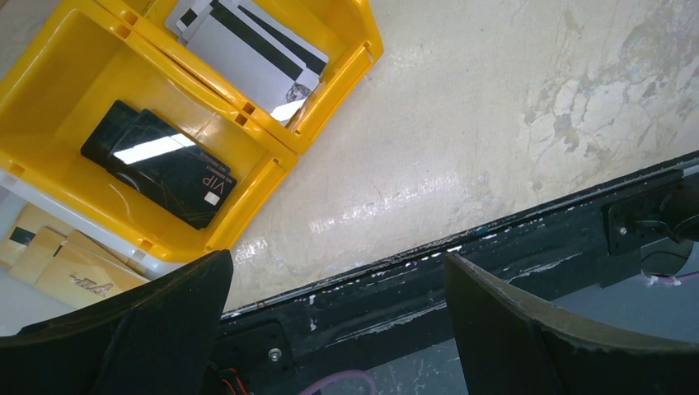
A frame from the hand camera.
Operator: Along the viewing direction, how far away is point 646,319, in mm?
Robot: About 491 mm.
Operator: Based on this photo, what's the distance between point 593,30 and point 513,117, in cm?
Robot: About 13.4 cm.
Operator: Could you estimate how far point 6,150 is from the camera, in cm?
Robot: About 22.1 cm.
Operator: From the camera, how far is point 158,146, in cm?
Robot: About 29.7 cm.
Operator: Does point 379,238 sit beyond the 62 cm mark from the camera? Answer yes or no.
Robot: No.
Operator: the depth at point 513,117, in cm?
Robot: About 38.8 cm.
